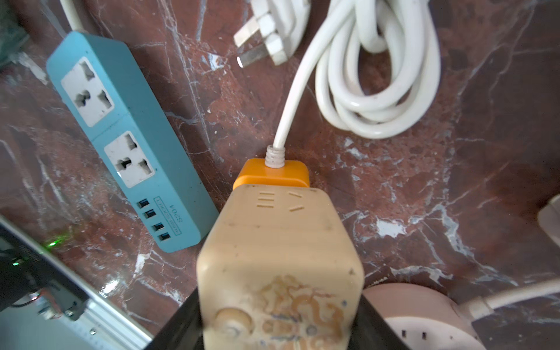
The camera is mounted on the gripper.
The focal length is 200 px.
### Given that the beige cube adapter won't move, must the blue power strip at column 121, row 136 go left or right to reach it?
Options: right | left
right

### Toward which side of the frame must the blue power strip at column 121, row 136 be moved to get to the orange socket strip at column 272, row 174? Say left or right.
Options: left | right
right

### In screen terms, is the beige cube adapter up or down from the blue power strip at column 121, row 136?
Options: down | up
down

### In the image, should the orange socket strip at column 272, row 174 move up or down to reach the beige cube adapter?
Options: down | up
down

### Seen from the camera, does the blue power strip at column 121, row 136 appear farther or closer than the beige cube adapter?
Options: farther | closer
farther

